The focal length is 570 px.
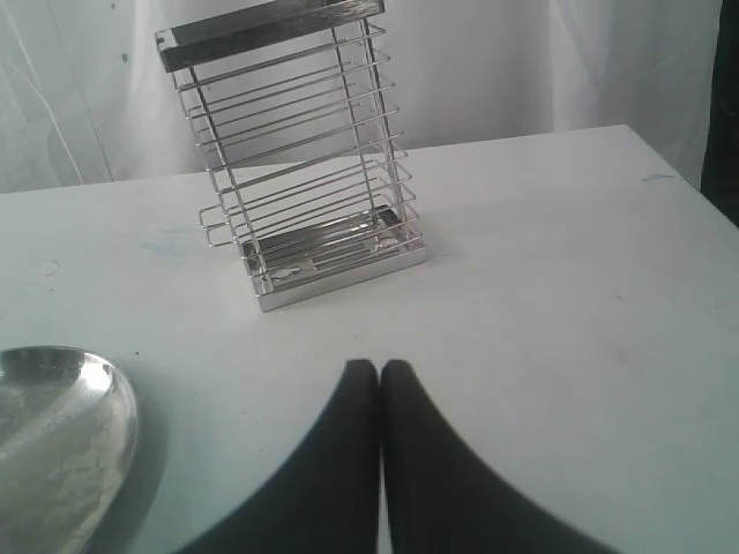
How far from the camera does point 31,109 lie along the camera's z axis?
0.802 metres

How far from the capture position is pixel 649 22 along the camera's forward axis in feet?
2.275

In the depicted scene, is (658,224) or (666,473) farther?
(658,224)

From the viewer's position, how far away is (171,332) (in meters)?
0.440

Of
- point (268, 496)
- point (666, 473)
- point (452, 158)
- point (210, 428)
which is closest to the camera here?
point (268, 496)

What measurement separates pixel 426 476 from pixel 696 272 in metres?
0.409

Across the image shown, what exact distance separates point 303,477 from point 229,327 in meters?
0.376

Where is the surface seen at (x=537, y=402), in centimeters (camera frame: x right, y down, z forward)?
(9.8, 8.5, 33.0)

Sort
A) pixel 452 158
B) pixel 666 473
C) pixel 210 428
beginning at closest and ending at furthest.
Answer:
pixel 666 473, pixel 210 428, pixel 452 158

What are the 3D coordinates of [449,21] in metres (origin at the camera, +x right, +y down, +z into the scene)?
(0.101, -0.287, 0.707)

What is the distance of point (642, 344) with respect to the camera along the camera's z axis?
0.359 metres

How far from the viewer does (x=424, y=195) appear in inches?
23.02

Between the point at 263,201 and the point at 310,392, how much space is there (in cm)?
31.2

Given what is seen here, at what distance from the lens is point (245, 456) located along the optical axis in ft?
1.068

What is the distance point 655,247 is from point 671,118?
0.388 meters

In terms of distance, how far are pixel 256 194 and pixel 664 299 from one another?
16.79 inches

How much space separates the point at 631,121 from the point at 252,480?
26.50 inches

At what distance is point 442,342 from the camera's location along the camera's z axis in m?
0.386

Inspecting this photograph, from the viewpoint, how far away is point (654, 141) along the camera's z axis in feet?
2.514

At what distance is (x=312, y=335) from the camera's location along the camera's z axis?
41.1cm

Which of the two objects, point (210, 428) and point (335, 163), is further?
point (335, 163)

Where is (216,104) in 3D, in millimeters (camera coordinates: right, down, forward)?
(-204, -202, 769)
